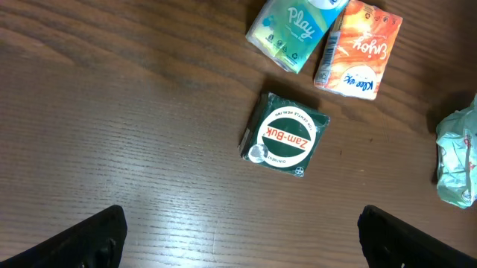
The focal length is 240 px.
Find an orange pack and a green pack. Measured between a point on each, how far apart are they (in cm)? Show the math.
Orange pack: pixel (363, 33), depth ≈ 20.0 cm
Green pack: pixel (287, 126), depth ≈ 20.6 cm
Gap in the image plane ≈ 9.9 cm
Depth gap = 20.6 − 20.0 = 0.6 cm
Straight-line distance = √(gap in the image plane² + depth gap²) = √(9.9² + 0.6²) = 9.9 cm
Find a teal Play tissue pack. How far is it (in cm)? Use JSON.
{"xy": [294, 21], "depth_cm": 18.1}
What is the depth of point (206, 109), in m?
0.214
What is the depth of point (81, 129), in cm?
19.5
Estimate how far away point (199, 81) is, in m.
0.207
